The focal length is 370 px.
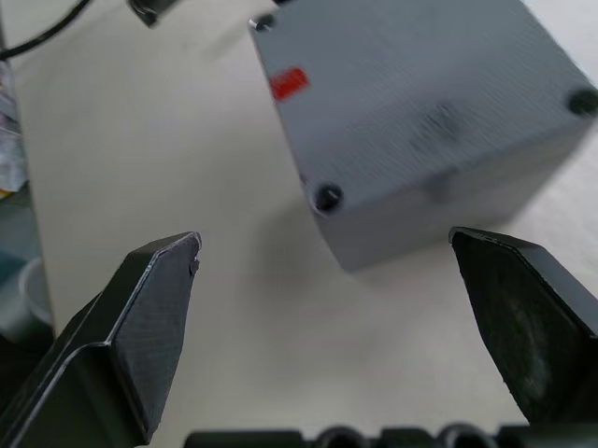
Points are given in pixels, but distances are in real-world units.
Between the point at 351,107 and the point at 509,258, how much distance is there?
0.172ft

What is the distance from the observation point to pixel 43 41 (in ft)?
0.744

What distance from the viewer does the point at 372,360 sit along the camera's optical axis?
0.401 ft

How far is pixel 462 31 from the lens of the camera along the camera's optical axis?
0.095m

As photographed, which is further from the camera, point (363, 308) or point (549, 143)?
point (363, 308)

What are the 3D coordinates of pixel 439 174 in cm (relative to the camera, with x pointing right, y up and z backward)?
(3.2, 1.1, -8.4)

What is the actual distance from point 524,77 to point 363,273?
0.254 ft

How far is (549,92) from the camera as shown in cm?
8.3

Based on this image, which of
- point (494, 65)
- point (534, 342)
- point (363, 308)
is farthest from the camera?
point (363, 308)

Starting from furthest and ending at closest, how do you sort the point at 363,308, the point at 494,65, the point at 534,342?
1. the point at 363,308
2. the point at 494,65
3. the point at 534,342

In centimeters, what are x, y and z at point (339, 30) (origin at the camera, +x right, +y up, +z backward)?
(1.2, 5.6, -10.6)

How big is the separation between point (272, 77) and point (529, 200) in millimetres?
93

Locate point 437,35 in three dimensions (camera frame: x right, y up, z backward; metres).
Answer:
(0.037, 0.050, -0.097)

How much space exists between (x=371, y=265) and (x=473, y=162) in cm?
5.9

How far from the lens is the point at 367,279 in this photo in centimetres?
13.2

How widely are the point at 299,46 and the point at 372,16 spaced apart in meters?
0.022

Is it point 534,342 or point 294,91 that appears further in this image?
point 294,91

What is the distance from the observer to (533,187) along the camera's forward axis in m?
0.110

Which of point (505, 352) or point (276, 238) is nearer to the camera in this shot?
point (505, 352)

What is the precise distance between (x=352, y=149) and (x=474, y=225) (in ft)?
0.200

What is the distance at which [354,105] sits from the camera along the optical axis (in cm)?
9.6

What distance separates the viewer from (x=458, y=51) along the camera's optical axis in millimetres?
93

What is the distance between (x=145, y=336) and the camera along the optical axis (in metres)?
0.068
